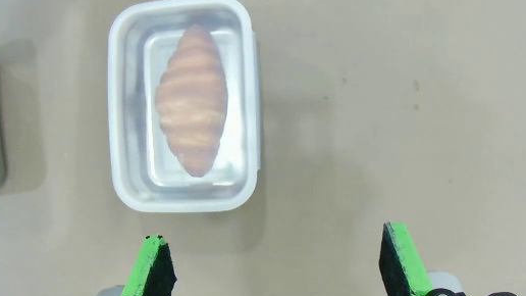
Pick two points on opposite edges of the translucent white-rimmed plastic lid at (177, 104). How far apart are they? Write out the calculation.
True size ≈ 15.1 cm
Edge pixels: (109, 107), (259, 101)
Size in the image = √((259 − 109)² + (107 − 101)²) = 150 px
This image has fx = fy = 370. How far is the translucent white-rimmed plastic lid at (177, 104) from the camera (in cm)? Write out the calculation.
Depth = focal length × true size ÷ size in the image = 370 × 15.1 ÷ 150 = 37.2 cm
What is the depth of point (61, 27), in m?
0.362
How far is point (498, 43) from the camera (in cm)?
36.2
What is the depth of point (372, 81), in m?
0.366
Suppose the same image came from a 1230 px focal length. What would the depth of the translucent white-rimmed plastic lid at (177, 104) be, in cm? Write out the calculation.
Depth = focal length × true size ÷ size in the image = 1230 × 15.1 ÷ 150 = 123.8 cm
